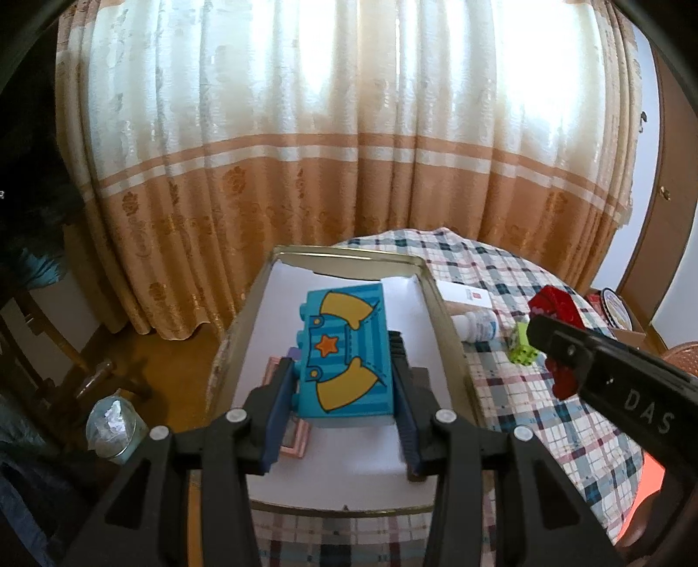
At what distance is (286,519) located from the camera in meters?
0.14

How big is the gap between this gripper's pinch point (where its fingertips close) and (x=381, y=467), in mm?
105

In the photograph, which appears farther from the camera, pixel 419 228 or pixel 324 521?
pixel 419 228

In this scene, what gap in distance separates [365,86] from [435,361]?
1.879ft

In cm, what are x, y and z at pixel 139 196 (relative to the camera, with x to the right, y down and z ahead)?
(-63.3, -31.8, 61.4)

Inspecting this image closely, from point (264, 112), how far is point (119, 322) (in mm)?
1117

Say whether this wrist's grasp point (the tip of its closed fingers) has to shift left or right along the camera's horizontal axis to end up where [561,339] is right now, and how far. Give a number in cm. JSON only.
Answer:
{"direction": "right", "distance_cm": 10.3}

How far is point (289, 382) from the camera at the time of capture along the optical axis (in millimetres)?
102

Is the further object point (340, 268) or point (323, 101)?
point (323, 101)

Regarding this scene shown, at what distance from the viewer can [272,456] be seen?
0.07 m

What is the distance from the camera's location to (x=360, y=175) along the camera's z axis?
58.7 centimetres

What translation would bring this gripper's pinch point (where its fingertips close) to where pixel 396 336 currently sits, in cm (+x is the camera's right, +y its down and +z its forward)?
(4.6, -0.3, 8.8)

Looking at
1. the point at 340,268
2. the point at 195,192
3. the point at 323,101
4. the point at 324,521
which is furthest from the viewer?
the point at 195,192

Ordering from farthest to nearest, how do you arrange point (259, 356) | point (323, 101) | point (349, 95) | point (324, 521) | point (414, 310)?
point (323, 101), point (349, 95), point (414, 310), point (259, 356), point (324, 521)

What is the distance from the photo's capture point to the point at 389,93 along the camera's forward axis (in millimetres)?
452

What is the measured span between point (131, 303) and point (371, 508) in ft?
3.79

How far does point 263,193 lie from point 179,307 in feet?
1.85

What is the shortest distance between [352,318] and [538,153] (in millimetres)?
782

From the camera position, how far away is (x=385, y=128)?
505 mm

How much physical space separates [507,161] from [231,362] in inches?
27.63

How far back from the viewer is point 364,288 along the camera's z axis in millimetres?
128

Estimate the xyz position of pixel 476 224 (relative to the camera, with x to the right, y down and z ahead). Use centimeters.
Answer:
(33.5, -18.4, 58.6)

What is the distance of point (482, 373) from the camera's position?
251 mm

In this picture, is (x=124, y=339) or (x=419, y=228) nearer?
(x=419, y=228)

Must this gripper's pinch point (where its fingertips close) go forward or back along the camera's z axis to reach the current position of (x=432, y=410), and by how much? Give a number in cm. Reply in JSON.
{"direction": "back", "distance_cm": 5.0}

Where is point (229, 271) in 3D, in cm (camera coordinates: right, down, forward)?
(-33.4, -8.2, 74.4)

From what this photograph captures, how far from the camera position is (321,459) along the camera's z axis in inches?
6.86
